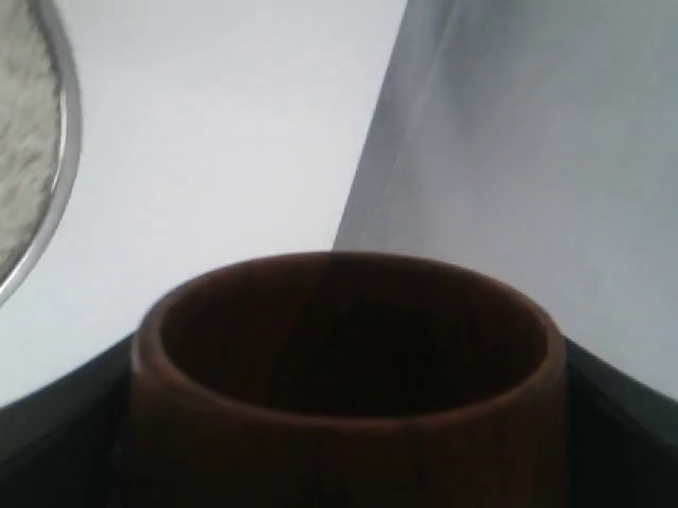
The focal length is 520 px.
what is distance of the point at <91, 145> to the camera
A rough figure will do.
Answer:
The range from the camera to the point at <91, 145> is 26 centimetres.
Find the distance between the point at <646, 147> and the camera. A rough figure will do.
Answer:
The point at <646, 147> lies at roughly 44 centimetres from the camera.
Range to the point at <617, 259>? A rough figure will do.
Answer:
The estimated depth of the point at <617, 259> from the camera is 46 centimetres.
